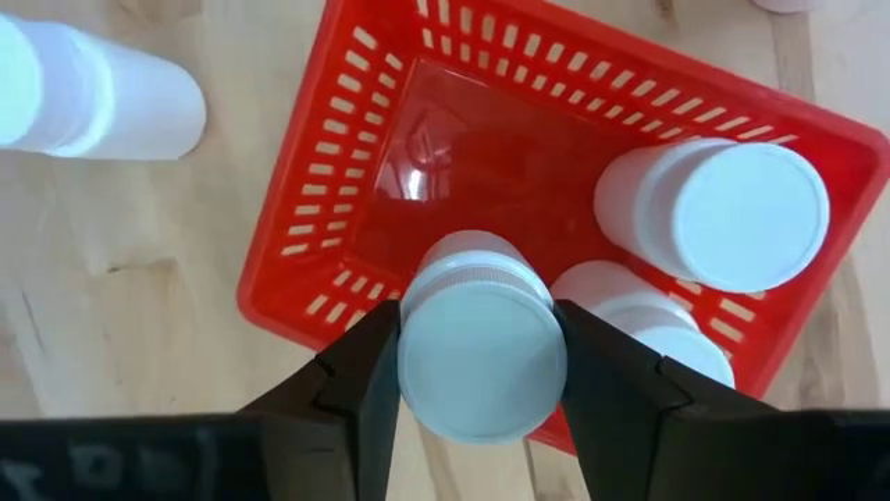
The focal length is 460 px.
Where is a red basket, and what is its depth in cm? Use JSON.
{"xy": [474, 102], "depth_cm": 17.4}
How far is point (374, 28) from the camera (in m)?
0.14
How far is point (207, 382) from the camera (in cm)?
20.6
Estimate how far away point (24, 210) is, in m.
0.20
